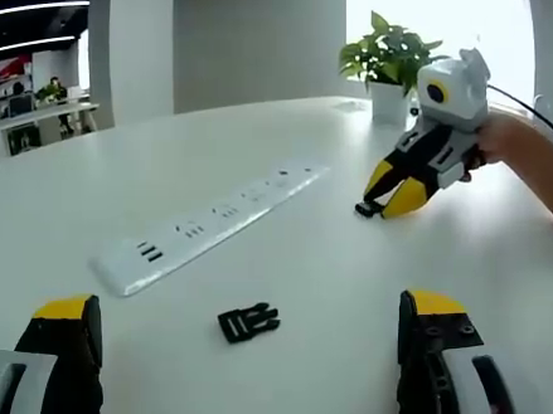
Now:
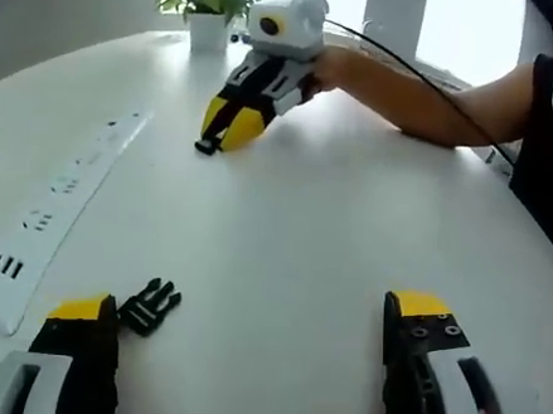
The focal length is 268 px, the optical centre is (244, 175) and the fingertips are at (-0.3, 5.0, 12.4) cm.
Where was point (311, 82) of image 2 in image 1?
[476, 155]
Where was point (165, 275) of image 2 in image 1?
[274, 303]
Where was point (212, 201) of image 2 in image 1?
[356, 259]
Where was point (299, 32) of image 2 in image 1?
[463, 99]
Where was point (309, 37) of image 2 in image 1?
[472, 105]
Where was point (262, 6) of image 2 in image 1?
[429, 71]
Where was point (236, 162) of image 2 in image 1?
[394, 231]
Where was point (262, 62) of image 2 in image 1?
[430, 129]
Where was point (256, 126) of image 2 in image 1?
[418, 198]
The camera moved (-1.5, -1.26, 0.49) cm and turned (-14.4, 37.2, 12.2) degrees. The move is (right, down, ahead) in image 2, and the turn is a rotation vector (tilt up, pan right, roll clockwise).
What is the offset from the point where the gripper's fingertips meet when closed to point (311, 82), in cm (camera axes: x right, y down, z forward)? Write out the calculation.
Match in image 1: (476, 155)
Lens distortion: too large to triangulate
Depth by eye ~ 28.9 cm
Right of the camera ~ 7.8 cm
Down from the camera ~ -10.8 cm
From the fingertips = (right, down, depth) - fingertips = (7.8, -10.8, 28.9) - (-0.3, 5.0, 12.4) = (8.1, -15.8, 16.5) cm
Between the fingers? no
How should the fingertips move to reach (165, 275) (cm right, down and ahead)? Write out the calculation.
Match in image 1: (274, 303)
Lens distortion: too large to triangulate
Depth by eye ~ 14.1 cm
Right of the camera ~ -4.5 cm
Down from the camera ~ 5.7 cm
From the fingertips = (right, down, depth) - fingertips = (-4.5, 5.7, 14.1) - (-0.3, 5.0, 12.4) = (-4.2, 0.7, 1.7) cm
Between the fingers? no
